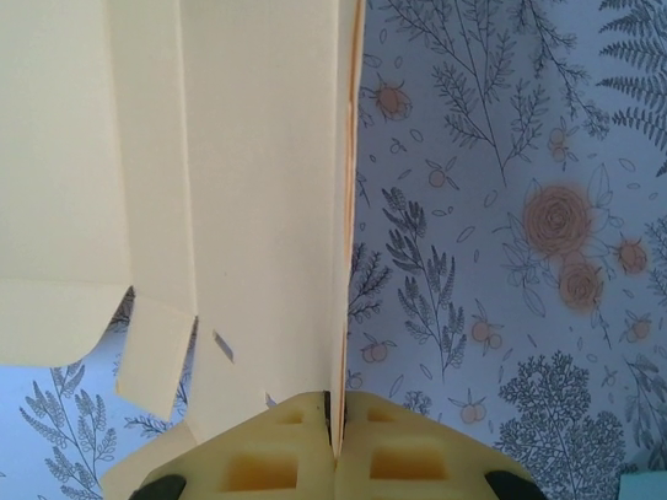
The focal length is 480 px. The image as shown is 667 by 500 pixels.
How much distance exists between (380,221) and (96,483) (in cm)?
19.4

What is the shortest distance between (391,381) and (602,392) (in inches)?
5.31

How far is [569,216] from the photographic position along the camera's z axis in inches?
10.97

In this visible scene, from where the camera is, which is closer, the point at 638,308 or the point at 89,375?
the point at 89,375

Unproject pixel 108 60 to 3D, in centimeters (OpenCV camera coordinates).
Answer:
(-9.0, -7.6, 18.8)

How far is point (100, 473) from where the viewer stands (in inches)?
9.36

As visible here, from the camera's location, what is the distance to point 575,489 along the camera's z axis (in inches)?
11.56

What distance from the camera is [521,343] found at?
10.97 inches

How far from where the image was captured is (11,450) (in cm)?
22.9

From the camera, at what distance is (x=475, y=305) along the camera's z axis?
0.890ft

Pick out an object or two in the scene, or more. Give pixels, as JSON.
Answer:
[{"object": "thin upright panel", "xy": [238, 125]}]

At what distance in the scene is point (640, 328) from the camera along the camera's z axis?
294mm

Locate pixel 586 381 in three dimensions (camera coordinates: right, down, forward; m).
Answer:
(0.152, 0.079, 0.289)

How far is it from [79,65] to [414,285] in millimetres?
189

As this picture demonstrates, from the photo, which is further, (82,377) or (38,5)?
(82,377)

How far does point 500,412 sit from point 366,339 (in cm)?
9.3

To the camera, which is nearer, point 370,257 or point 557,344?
point 370,257

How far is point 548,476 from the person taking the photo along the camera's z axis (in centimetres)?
28.9
